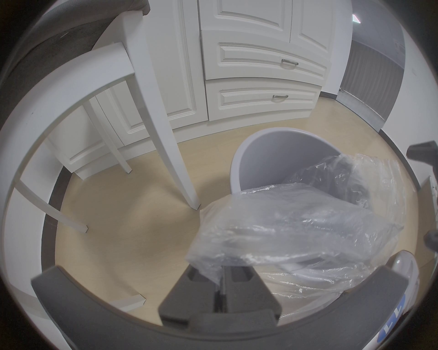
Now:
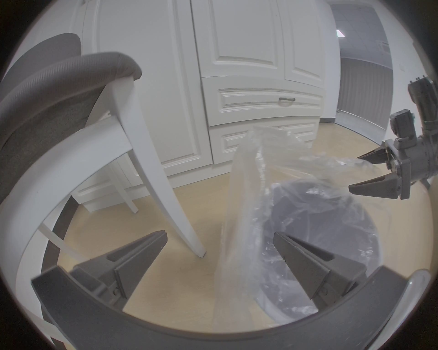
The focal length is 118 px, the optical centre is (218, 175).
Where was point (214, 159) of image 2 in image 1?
[209, 116]
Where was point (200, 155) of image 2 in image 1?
[195, 110]
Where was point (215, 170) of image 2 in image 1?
[210, 127]
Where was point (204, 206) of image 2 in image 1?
[199, 162]
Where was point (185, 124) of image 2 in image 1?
[180, 76]
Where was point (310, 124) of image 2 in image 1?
[310, 92]
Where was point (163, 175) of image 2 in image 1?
[162, 106]
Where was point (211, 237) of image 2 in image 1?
[205, 191]
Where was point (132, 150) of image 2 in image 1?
[134, 74]
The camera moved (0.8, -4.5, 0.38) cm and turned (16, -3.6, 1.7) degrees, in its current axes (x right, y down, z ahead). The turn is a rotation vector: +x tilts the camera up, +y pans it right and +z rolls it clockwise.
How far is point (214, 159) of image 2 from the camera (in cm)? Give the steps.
Same point in image 1: (209, 116)
Lens distortion: too large to triangulate
Estimated depth ≈ 54.5 cm
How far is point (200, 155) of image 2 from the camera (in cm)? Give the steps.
Same point in image 1: (195, 110)
Lens distortion: too large to triangulate
Estimated depth ≈ 51.3 cm
